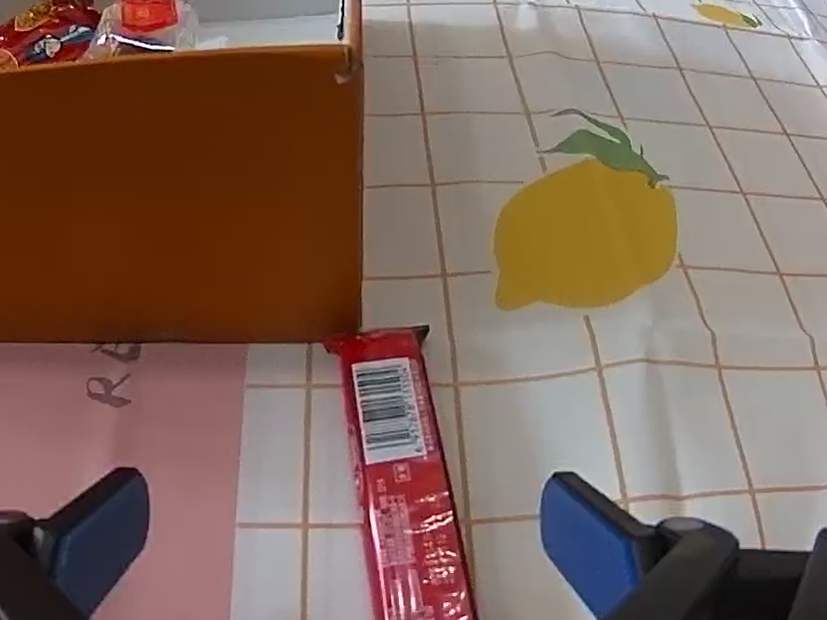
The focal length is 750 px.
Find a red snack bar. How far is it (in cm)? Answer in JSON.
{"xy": [409, 496], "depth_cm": 20.5}
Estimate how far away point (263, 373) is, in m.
0.25
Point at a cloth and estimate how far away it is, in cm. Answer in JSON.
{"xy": [708, 112], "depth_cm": 34.2}
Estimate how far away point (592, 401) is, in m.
0.23
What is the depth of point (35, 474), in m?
0.23
